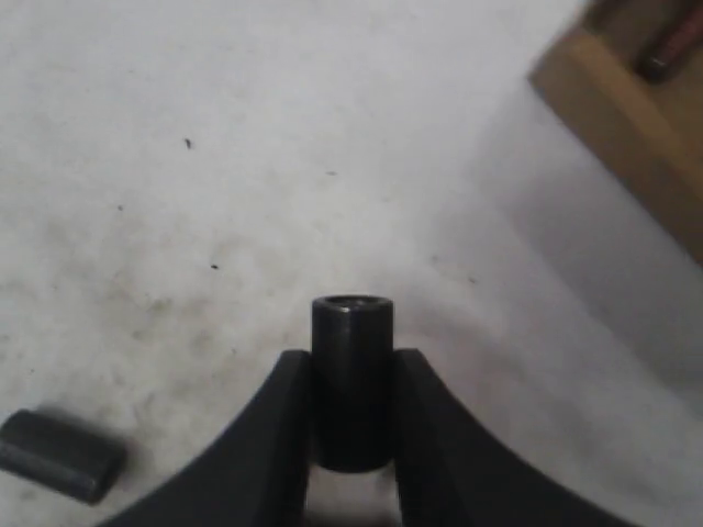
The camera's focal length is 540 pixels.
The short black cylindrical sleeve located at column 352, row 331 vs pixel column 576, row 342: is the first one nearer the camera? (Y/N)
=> Y
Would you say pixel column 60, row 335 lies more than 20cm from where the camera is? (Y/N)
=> N
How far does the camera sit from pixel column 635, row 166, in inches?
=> Estimated at 5.0in.
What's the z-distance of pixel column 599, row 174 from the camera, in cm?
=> Maybe 14.8cm.
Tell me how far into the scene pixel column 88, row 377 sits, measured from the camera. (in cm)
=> Approximately 16.0cm.
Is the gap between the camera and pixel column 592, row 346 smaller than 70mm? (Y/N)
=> N
